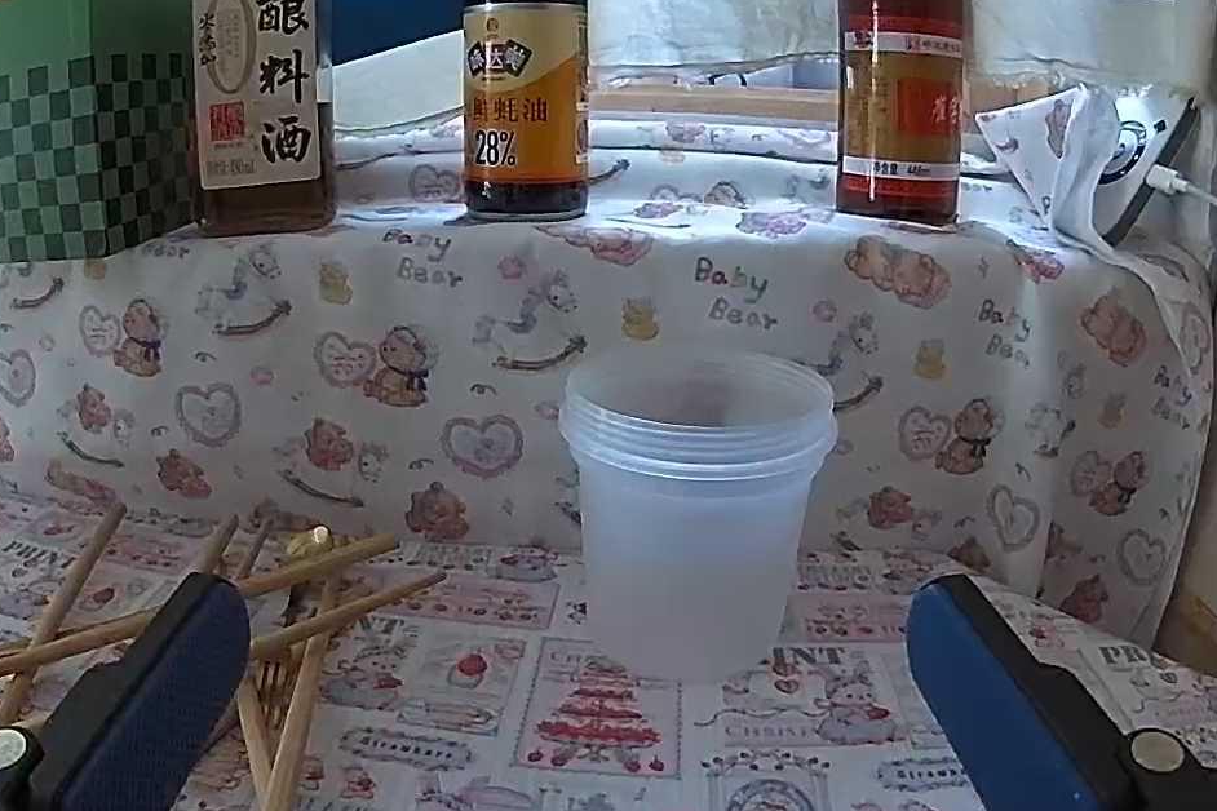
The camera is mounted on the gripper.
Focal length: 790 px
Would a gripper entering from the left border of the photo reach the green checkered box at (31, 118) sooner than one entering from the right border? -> yes
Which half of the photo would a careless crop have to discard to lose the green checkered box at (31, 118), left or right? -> left
